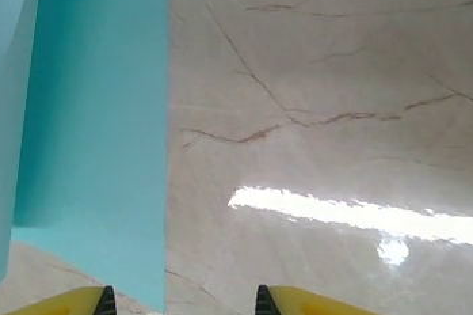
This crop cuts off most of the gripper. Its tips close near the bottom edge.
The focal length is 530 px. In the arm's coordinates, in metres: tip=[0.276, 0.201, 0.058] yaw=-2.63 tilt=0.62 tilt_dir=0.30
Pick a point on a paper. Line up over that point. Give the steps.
Paper: pixel (88, 160)
Going straight down, the gripper lands at: (297, 199)
Offset right in the image ≈ -0.072 m
Offset up in the image ≈ -0.008 m, ignoring height (the point only appears above the landing spot because of the viewpoint)
Image right, in the arm's axes = (cos(yaw), sin(yaw)) = (cos(-2.63), sin(-2.63)) = (-0.872, -0.490)
Image up, in the arm's axes = (-sin(yaw), cos(yaw)) = (0.490, -0.872)
Move = offset right × image right + offset up × image up = -0.072 × (-0.872, -0.490) + (-0.008) × (0.490, -0.872) = (0.059, 0.042) m
Goal = tip + move = (0.276, 0.201) + (0.059, 0.042) = (0.335, 0.243) m
Distance to move = √(0.059² + 0.042²) = 0.072 m
Lined up to begin with (within 0.02 m)? 0.072 ≥ 0.02, so no
